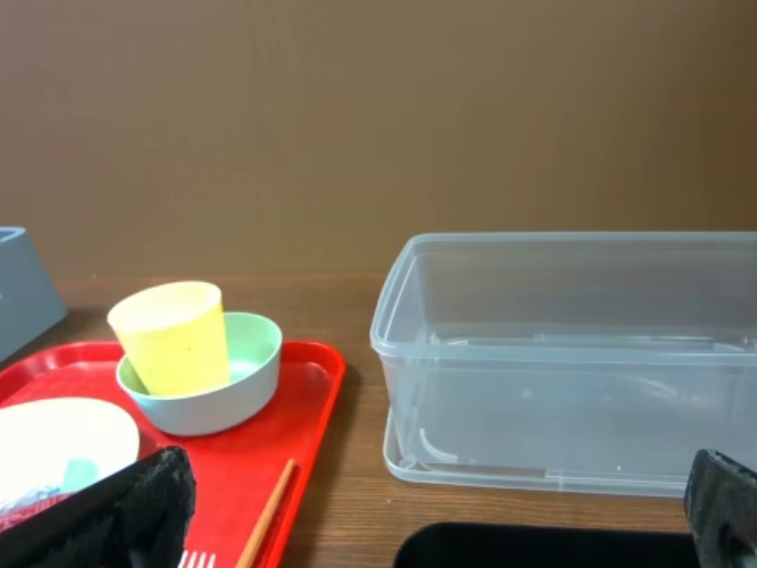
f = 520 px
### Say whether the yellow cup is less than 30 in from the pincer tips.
Yes

